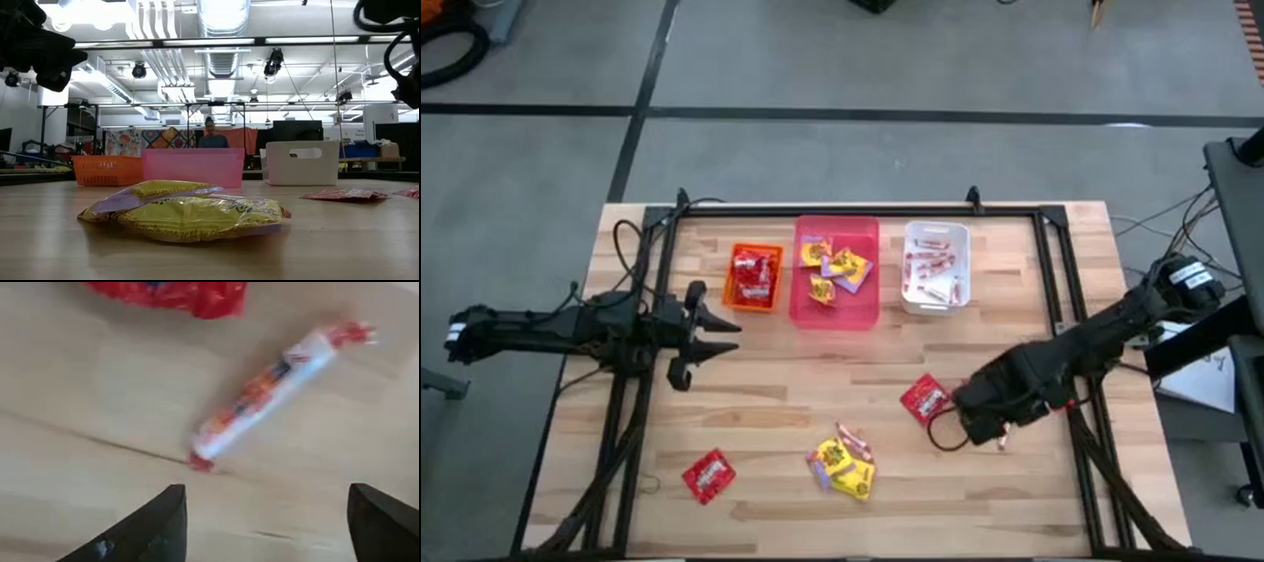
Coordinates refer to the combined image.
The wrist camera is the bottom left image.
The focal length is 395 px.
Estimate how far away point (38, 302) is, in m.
0.125
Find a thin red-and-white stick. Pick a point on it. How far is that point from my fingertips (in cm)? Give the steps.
Where the fingertips would meet: at (280, 505), depth ≈ 10.9 cm
Thin red-and-white stick: at (272, 387), depth ≈ 14.4 cm
Ahead = object depth - fingertip depth = 14.4 - 10.9 = 3.5 cm
Right of the fingertips ≈ 0.1 cm
Down from the fingertips ≈ -3.7 cm
Total distance = sqrt(ahead^2 + right^2 + down^2) = sqrt(3.5^2 + 0.1^2 + (-3.7)^2) = 5.1 cm
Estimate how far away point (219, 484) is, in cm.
18.5
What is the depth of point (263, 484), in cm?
18.6
